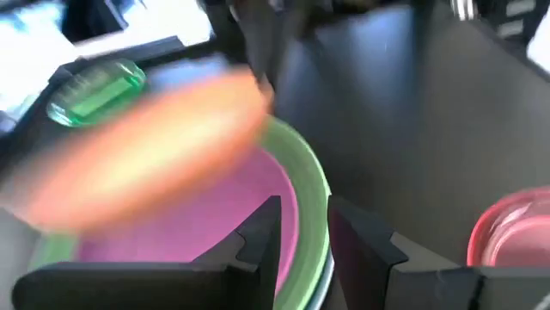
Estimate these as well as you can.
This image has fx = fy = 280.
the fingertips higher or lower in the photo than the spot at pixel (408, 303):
higher
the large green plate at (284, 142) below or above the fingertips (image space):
above
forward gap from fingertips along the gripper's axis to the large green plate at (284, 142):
17.2cm
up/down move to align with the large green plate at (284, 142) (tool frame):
2.6cm down
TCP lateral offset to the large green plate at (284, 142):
0.4cm left
